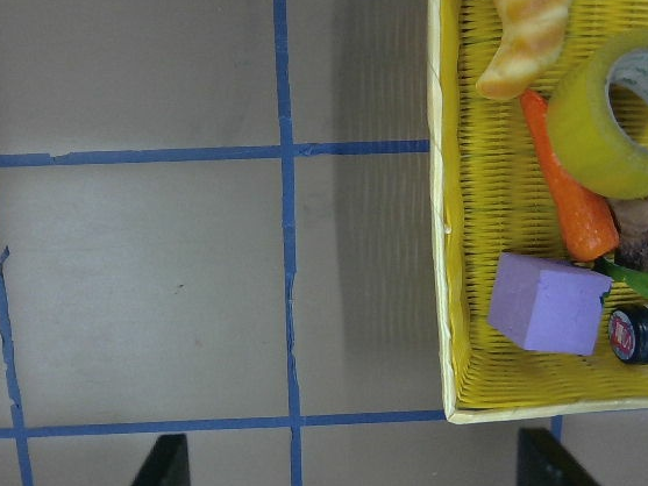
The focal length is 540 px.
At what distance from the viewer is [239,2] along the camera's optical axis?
1.338 ft

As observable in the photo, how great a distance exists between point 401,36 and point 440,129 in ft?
0.326

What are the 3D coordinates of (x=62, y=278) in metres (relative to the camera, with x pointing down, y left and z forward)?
(0.029, 0.216, 0.440)

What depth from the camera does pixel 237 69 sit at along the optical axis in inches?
16.40

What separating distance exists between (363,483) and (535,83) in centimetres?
37.0

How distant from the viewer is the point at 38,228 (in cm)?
43.2

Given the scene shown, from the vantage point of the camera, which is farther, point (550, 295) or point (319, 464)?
point (319, 464)

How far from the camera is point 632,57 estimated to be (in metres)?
0.382

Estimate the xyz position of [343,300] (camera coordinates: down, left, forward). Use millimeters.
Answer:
(48, -17, 454)

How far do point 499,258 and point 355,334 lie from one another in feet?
0.438

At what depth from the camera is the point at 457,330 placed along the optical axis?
1.339 feet

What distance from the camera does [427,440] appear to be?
481mm

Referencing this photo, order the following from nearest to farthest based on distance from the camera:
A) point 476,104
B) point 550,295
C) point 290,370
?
point 550,295 → point 476,104 → point 290,370

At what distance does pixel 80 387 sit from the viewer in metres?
0.458

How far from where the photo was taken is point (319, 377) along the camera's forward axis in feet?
1.527

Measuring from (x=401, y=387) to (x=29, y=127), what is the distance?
372 mm

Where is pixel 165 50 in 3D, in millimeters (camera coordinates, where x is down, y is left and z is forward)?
(-147, 121, 412)

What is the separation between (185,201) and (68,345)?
0.161m

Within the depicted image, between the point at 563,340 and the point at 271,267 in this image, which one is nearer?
the point at 563,340

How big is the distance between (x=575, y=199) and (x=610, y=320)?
122 mm

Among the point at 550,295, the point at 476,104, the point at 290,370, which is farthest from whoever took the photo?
the point at 290,370

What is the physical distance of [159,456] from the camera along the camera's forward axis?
13.0 centimetres

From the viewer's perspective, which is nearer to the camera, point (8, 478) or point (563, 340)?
point (563, 340)
